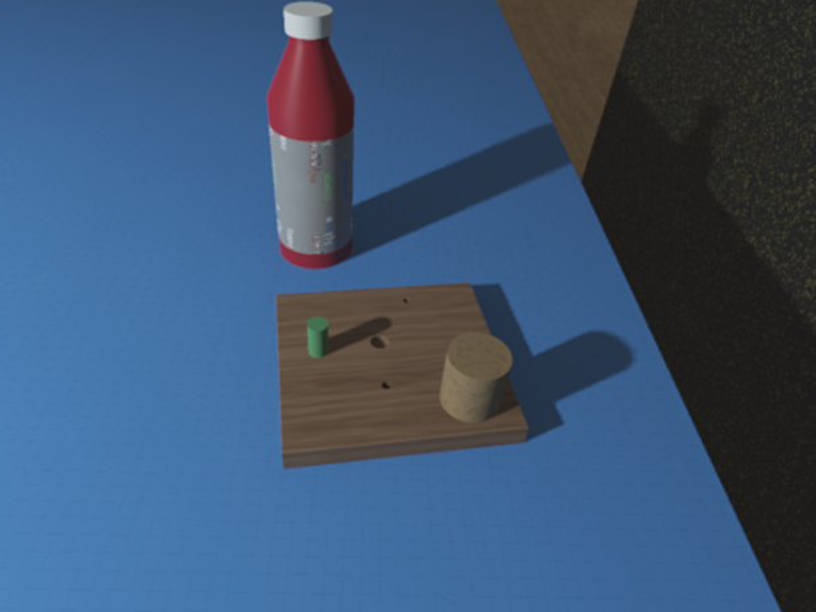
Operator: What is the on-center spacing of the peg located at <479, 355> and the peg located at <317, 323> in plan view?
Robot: around 4.0 inches
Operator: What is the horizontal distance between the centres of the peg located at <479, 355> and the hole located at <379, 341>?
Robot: around 2.9 inches
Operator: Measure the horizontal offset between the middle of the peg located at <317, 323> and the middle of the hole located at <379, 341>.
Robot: around 1.6 inches
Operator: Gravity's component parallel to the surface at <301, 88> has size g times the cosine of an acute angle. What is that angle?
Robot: around 25 deg
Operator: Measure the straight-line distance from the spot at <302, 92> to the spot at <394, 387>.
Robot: around 7.8 inches
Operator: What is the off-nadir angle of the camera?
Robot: around 48 deg
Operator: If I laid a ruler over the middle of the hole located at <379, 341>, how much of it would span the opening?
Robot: around 0.5 inches
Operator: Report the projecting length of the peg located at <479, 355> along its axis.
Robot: around 1.5 inches
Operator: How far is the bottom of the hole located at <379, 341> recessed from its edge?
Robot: around 0.2 inches
